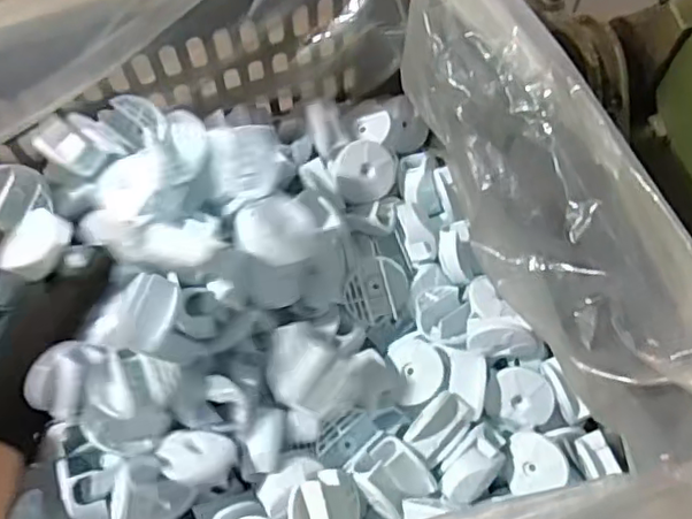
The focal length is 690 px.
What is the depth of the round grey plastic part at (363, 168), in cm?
53.6
